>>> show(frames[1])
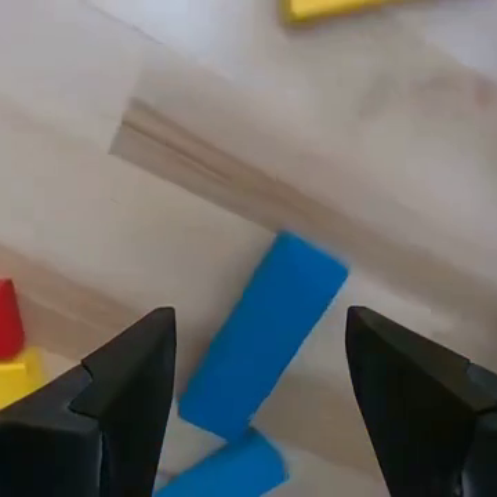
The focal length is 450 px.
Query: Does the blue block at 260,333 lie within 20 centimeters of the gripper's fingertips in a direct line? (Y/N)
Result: Y
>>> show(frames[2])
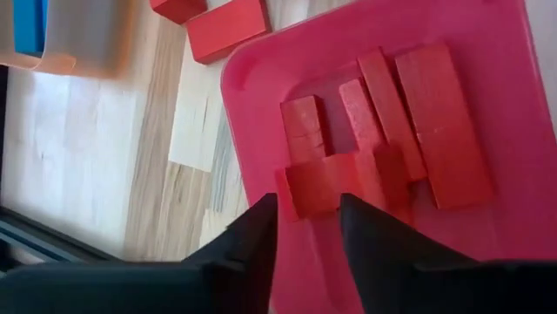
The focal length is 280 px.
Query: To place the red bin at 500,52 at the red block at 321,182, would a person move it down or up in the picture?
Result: Down
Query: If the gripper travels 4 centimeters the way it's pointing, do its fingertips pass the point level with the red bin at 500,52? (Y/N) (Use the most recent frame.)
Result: N
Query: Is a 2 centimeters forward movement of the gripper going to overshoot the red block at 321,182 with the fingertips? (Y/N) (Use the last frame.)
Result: N
